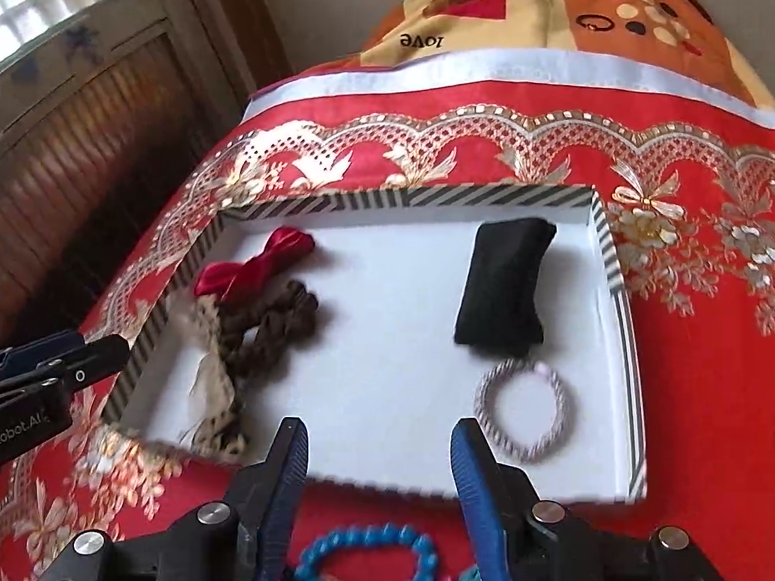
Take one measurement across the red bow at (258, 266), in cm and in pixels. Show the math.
Actual size ≈ 9.6 cm
Edges: (206, 294), (312, 238)
Apparent size = √((312 − 206)² + (294 − 238)²) = 120 px
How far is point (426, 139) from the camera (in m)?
0.389
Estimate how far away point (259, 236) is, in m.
0.391
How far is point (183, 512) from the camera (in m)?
0.239
